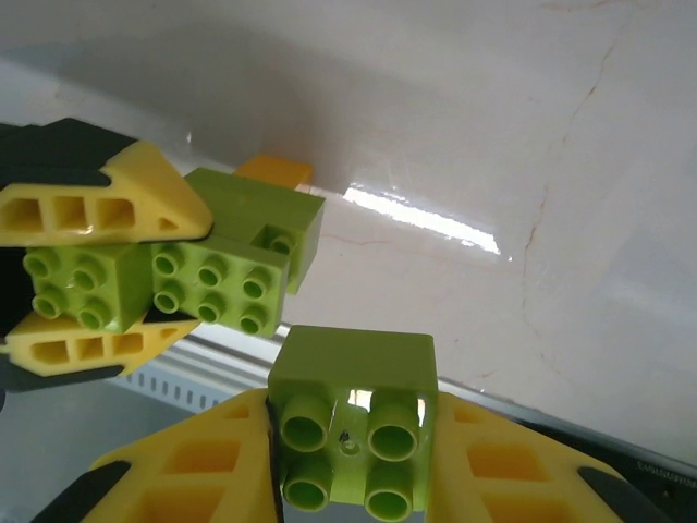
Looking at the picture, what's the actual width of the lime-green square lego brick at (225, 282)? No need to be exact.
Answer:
0.03 m
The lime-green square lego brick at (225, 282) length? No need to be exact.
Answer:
0.05 m
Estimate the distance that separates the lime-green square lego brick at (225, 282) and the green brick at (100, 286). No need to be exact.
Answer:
0.04 m
